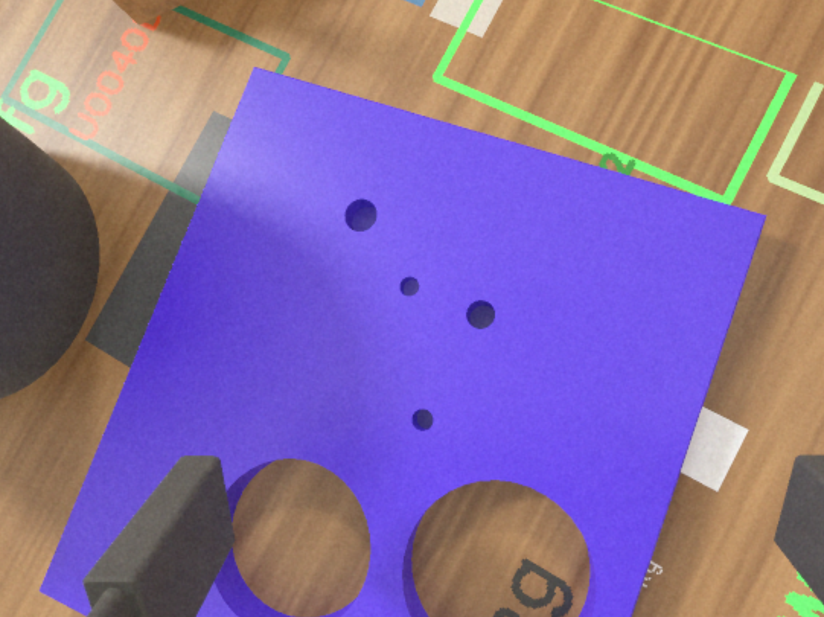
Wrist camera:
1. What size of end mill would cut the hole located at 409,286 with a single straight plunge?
5 mm
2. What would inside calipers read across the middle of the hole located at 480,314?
7 mm
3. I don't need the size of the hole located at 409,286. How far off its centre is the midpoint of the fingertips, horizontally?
52 mm
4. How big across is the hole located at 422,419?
5 mm
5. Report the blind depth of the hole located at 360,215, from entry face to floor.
6 mm
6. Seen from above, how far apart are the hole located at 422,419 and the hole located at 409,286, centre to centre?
33 mm
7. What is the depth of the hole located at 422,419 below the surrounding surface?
6 mm
